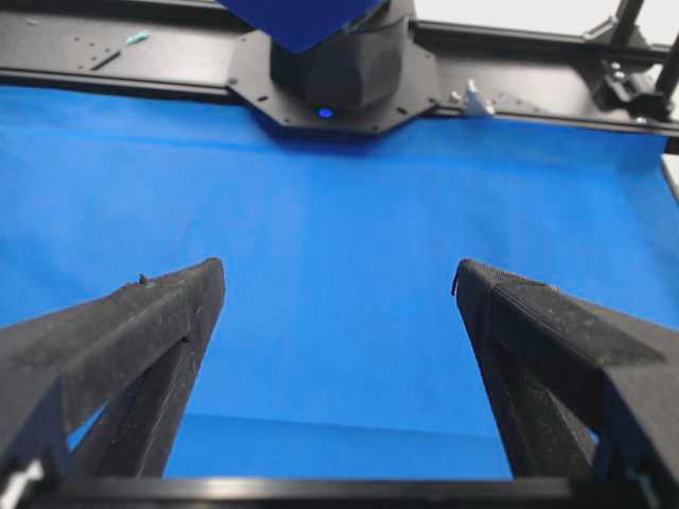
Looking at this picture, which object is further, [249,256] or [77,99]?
[77,99]

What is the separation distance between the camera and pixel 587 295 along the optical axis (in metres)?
0.518

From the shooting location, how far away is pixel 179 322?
0.136 meters

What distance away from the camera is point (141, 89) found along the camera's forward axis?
2.078ft

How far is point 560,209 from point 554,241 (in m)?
0.041

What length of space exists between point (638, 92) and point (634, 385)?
701 millimetres

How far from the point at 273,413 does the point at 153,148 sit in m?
0.279

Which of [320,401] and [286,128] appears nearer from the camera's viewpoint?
[320,401]

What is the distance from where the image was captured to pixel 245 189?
22.32 inches

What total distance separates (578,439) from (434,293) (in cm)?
38.3

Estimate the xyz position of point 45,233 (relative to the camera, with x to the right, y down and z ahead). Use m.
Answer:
(-0.217, -0.012, 0.517)

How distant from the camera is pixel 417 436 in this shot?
0.424m

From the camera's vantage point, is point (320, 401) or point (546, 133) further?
point (546, 133)

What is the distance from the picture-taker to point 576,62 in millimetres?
759

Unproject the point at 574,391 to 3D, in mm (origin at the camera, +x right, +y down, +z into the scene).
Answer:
(36, 21, 100)

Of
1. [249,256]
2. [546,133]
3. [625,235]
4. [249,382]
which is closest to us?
[249,382]

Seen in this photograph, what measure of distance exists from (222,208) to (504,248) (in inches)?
9.09

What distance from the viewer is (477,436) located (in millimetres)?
427

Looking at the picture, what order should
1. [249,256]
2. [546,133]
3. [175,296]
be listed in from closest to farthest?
[175,296], [249,256], [546,133]

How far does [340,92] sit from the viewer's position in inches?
23.95

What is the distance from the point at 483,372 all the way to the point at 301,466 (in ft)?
0.920

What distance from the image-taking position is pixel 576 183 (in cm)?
60.7

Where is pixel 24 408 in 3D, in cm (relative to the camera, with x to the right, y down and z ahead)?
(-4.0, 2.1, 8.9)
